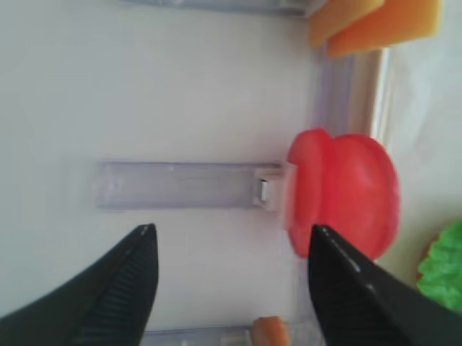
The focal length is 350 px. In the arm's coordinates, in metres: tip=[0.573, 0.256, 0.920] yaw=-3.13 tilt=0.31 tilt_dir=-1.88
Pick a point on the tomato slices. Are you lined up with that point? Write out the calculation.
Tomato slices: at (343, 195)
Spot straight below the gripper: (212, 180)
Error right in the image ≈ 0.073 m
Error up in the image ≈ -0.001 m
Image right, in the arm's axes = (cos(yaw), sin(yaw)) = (cos(-3.13), sin(-3.13)) = (-1.000, -0.012)
Image up, in the arm's axes = (-sin(yaw), cos(yaw)) = (0.012, -1.000)
Move = error right · image right + error up · image up = 0.073 · (-1.000, -0.012) + (-0.001) · (0.012, -1.000) = (-0.073, 0.000) m
Goal = tip + move = (0.573, 0.256) + (-0.073, 0.000) = (0.500, 0.256) m
Distance to move = √((-0.073)² + 0.000²) = 0.073 m
Lined up (within 0.02 m)? 0.073 ≥ 0.02, so no
